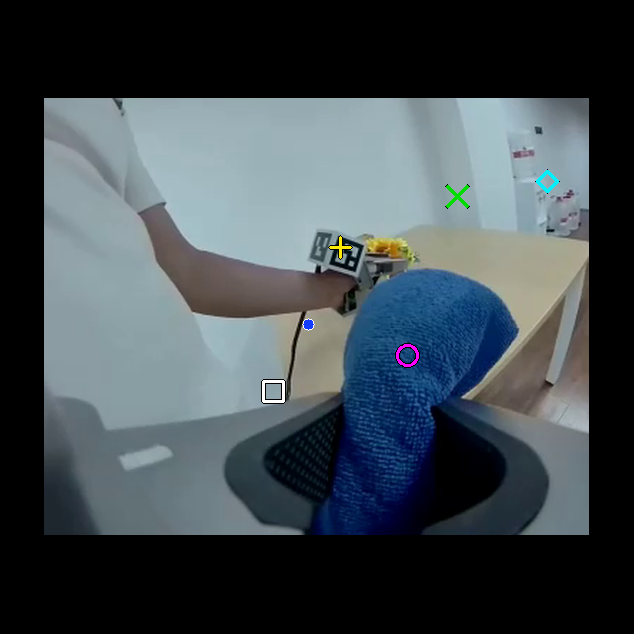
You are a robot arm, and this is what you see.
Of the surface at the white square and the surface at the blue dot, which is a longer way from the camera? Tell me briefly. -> The surface at the white square, I'd say.
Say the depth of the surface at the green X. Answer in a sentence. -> Its depth is about 106.0 cm.
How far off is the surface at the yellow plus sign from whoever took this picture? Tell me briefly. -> 34.3 cm, roughly.
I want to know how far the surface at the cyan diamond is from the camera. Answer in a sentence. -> I'd estimate 123.1 cm.
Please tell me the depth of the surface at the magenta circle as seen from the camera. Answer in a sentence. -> It's about 8.4 cm away.
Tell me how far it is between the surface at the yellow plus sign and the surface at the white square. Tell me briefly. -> Somewhere around 122.5 cm.
